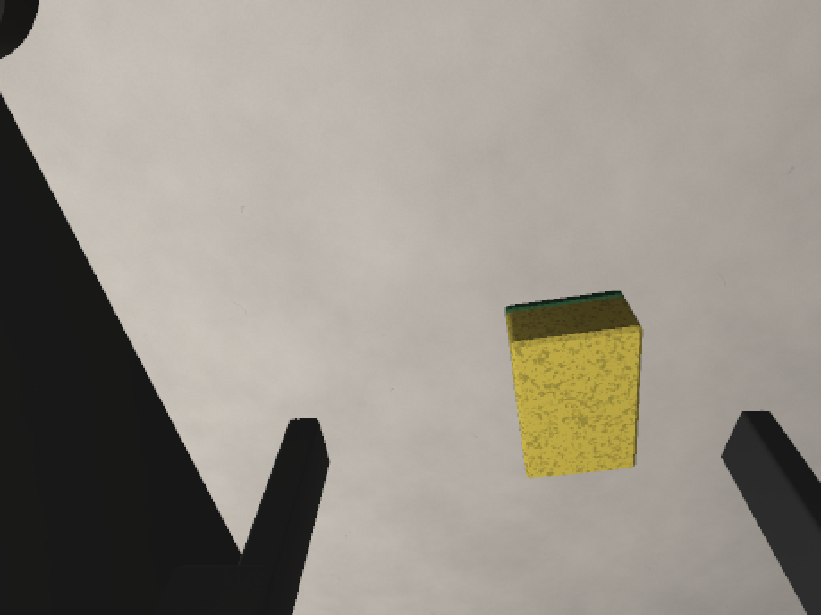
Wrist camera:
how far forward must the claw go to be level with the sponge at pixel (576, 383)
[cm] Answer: 8.7 centimeters
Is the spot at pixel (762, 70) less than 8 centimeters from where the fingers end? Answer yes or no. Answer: no
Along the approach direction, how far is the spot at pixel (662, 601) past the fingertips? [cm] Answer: 10.8 centimeters
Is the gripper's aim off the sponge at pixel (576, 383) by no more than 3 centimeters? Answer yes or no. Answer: no
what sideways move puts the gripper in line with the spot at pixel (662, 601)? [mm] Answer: right by 151 millimeters
